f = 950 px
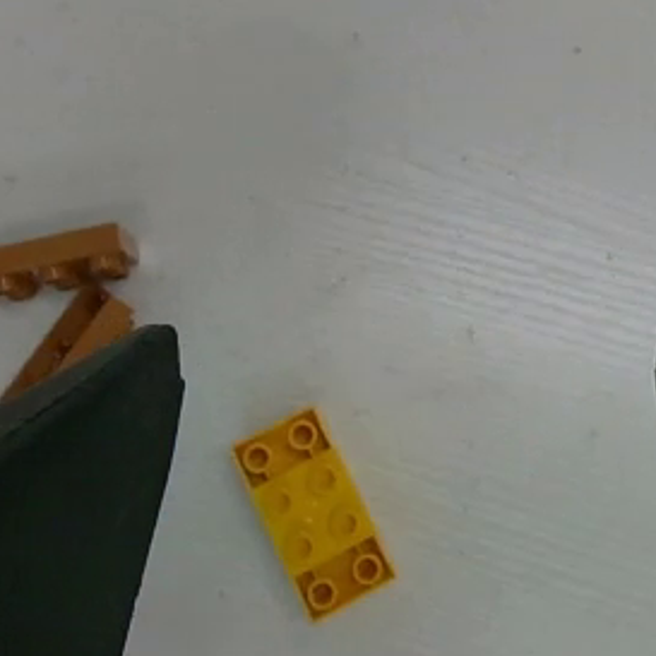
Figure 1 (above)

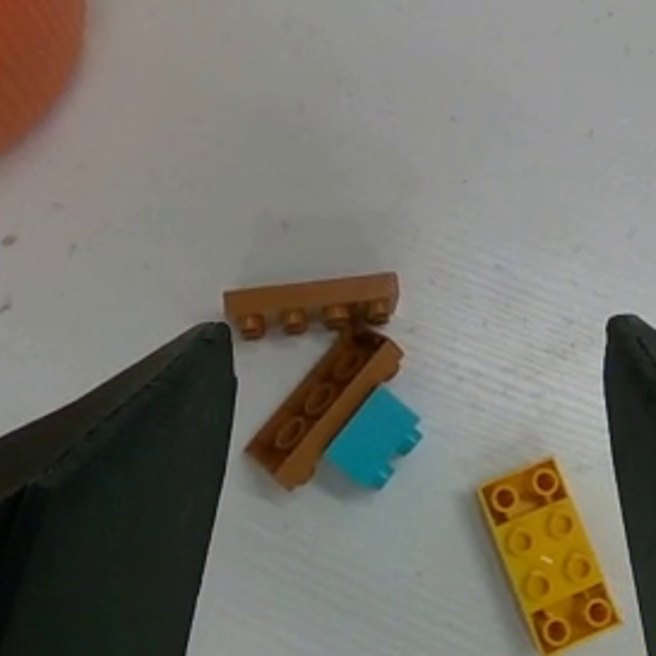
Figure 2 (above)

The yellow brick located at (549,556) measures 0.032 meters across.
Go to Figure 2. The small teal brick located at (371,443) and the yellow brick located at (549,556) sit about 0.075 meters from each other.
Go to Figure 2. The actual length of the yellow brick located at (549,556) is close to 0.062 meters.
